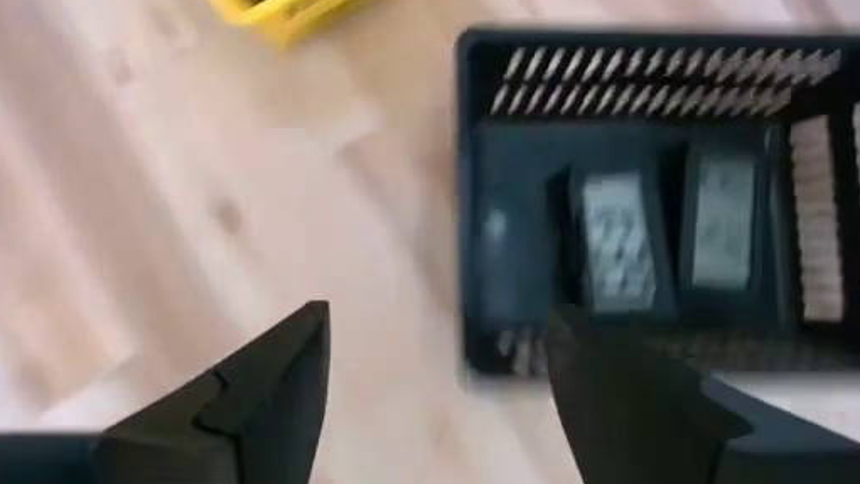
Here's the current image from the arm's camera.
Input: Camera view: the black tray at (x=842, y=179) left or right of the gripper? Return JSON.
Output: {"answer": "right"}
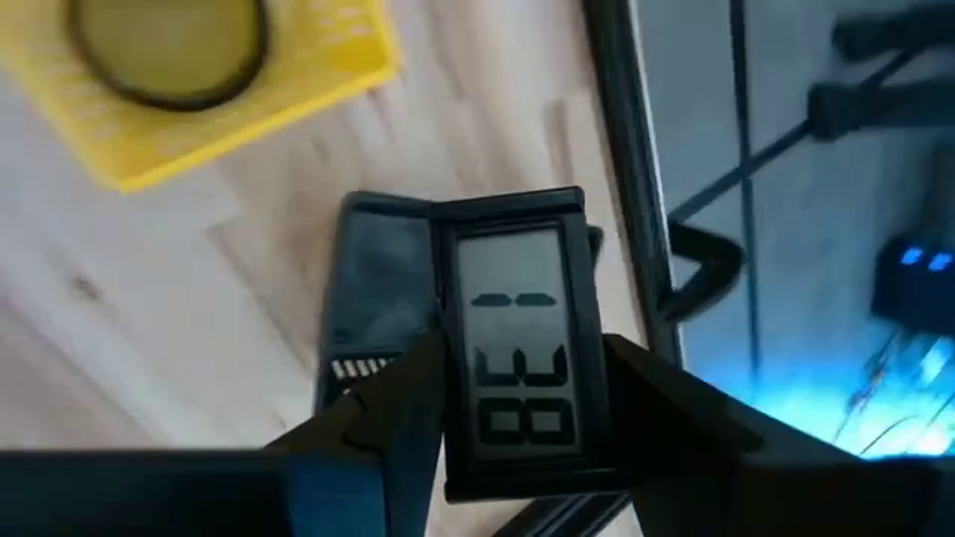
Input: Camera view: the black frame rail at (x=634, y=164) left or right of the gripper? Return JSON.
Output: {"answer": "right"}
